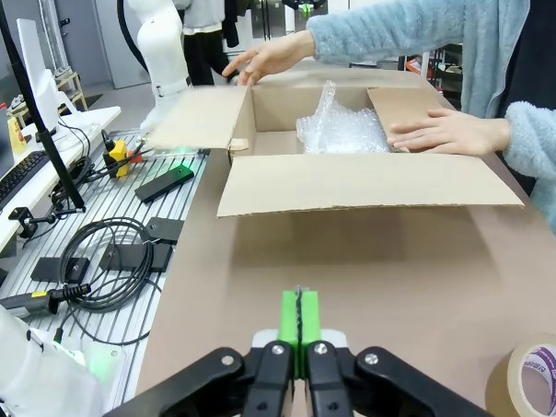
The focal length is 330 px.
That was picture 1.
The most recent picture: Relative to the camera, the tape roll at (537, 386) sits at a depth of twenty-four centimetres.
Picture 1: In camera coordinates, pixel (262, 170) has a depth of thirty-nine centimetres.
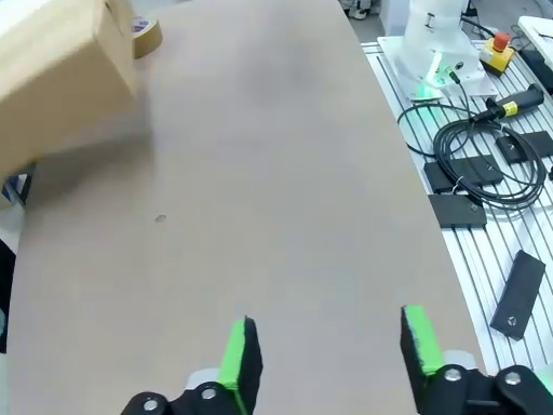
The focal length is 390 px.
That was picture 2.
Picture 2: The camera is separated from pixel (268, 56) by sixty-six centimetres.
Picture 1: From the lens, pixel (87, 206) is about seventy-seven centimetres away.
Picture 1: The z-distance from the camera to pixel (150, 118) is ninety-one centimetres.
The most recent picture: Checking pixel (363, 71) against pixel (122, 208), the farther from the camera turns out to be pixel (363, 71).
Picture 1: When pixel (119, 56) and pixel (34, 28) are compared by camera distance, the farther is pixel (119, 56).
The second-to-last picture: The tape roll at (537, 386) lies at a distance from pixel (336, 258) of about thirty centimetres.
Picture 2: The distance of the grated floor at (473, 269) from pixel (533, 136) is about thirty-six centimetres.
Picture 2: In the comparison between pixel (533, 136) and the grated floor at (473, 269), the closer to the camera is the grated floor at (473, 269).
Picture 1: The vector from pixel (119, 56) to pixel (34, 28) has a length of three hundred twenty centimetres.
